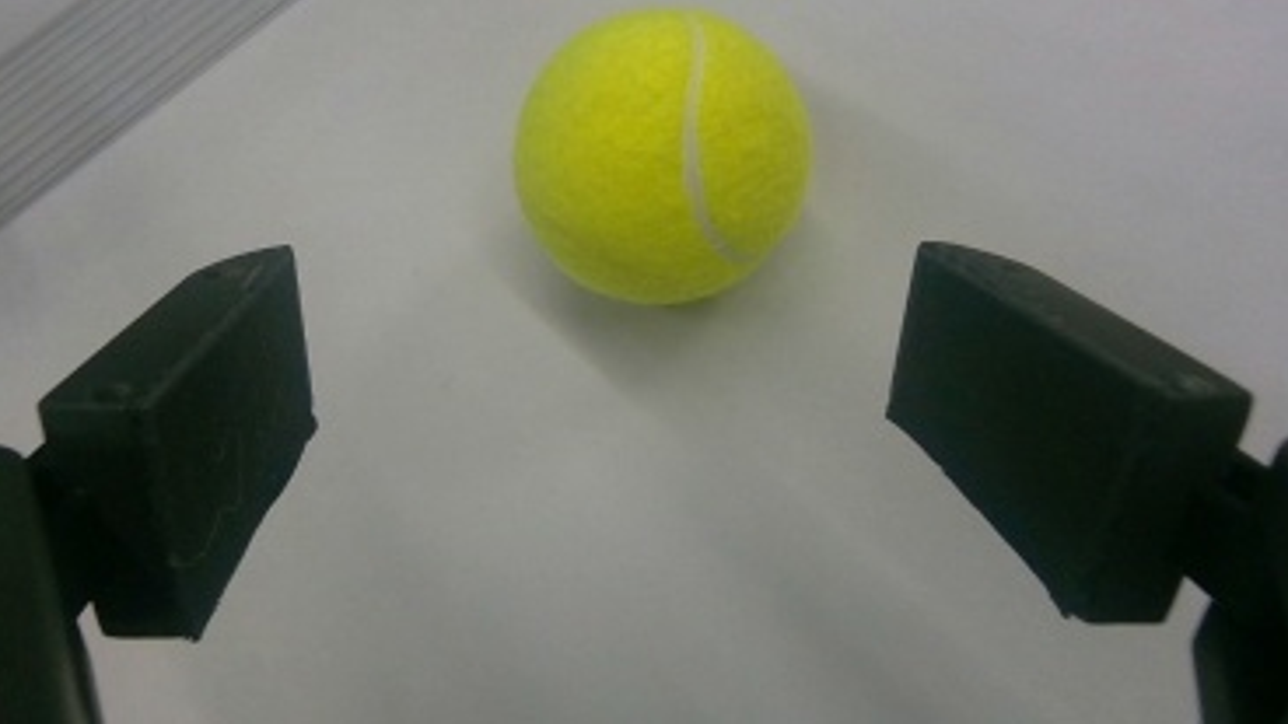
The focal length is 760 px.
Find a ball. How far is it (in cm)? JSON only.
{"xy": [663, 155], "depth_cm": 14.8}
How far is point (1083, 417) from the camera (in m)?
0.071
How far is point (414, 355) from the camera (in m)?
0.210
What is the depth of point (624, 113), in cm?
14.9
